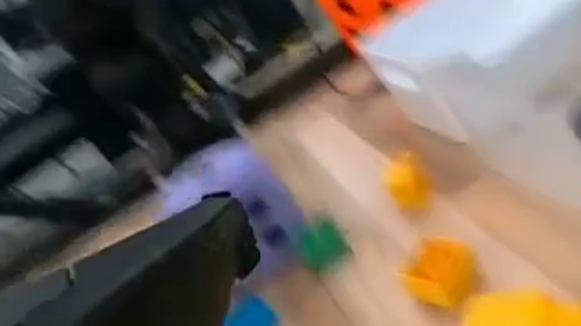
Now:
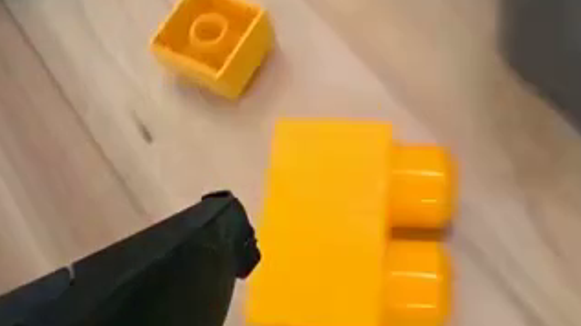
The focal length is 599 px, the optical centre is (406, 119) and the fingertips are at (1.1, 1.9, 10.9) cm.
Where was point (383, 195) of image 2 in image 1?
out of view
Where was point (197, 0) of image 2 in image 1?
[424, 246]
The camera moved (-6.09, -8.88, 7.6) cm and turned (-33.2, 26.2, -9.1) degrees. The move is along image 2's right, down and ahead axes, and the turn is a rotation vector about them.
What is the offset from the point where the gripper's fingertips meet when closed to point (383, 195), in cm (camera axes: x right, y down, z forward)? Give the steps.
Same point in image 1: out of view, so can't triangulate
Estimated depth: about 17.8 cm
Right of the camera = (x - centre x) * depth / focal length = (383 - 406) * 17.8 / 599 = -0.7 cm
Down from the camera = (y - centre y) * depth / focal length = (195 - 119) * 17.8 / 599 = 2.3 cm
Offset = (right, down, depth) - fingertips = (-0.7, 2.3, 17.8) - (1.1, 1.9, 10.9) = (-1.8, 0.4, 6.9) cm
Between the fingers? no
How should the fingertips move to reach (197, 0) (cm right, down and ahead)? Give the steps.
Same point in image 1: (424, 246)
Lens distortion: small
Corrected for the turn = (424, 246) rotated by (33.2, -26.2, 9.1) degrees = (126, -149)
Disparity in y = -149 - 0 = -149 px
Pixels from centre = -149 - 119 = -268 px
Depth = (focal length * move down - pixels from centre * move ahead) / disparity = (599 * (-8.88) - (-268) * 7.6) / (-149) = (-5319.12 - (-2036.8)) / (-149) = -3282.32 / (-149) = 22.0 cm
Right of the camera = (x - centre x) * depth / focal length = (197 - 406) * 22.0 / 599 = -7.7 cm
Down from the camera = (y - centre y) * depth / focal length = (0 - 119) * 22.0 / 599 = -4.4 cm
Offset = (right, down, depth) - fingertips = (-7.7, -4.4, 22.0) - (1.1, 1.9, 10.9) = (-8.8, -6.3, 11.1) cm
Between the fingers? no
